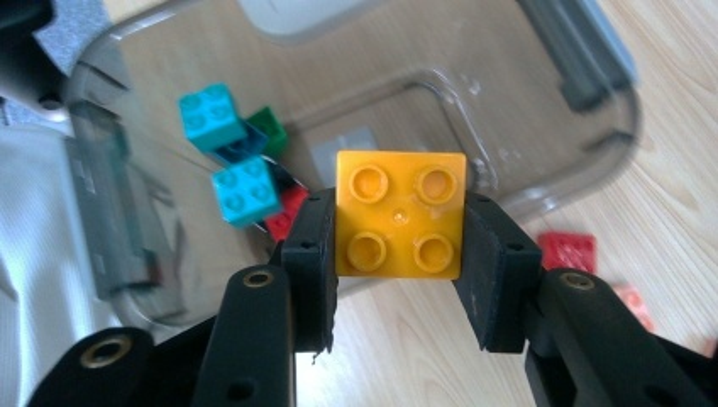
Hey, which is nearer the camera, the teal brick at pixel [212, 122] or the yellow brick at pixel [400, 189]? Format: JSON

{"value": "yellow brick"}

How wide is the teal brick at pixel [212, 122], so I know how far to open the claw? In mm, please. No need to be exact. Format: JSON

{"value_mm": 32}

